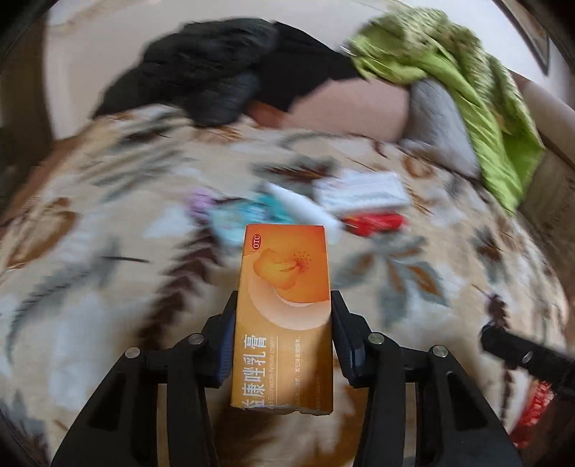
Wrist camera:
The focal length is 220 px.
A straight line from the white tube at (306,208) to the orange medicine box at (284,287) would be fourteen centimetres long.
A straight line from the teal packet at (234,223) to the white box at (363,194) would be fifteen centimetres long.
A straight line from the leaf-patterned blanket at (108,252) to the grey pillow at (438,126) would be seventy-one centimetres long.
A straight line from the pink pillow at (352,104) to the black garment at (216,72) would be thirty-five centimetres long.
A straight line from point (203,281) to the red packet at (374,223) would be nineteen centimetres long.
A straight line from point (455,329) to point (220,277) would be twenty-four centimetres long.
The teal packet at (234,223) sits twenty centimetres from the camera.
